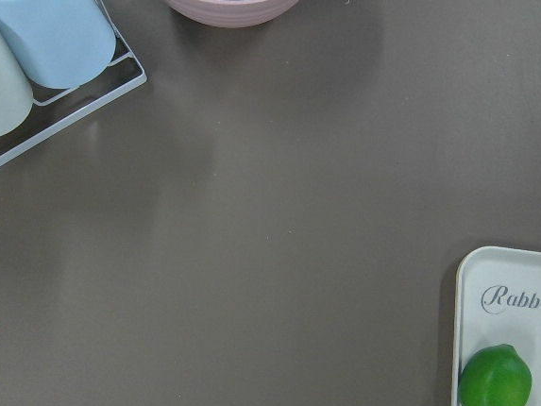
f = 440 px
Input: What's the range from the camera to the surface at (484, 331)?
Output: Approximately 409 millimetres.
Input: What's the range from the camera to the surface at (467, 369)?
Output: Approximately 395 millimetres.
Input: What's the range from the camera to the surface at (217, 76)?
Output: Approximately 427 millimetres.
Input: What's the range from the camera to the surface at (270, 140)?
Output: Approximately 422 millimetres.
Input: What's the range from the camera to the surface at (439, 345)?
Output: Approximately 404 millimetres.
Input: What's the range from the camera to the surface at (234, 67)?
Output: Approximately 431 millimetres.
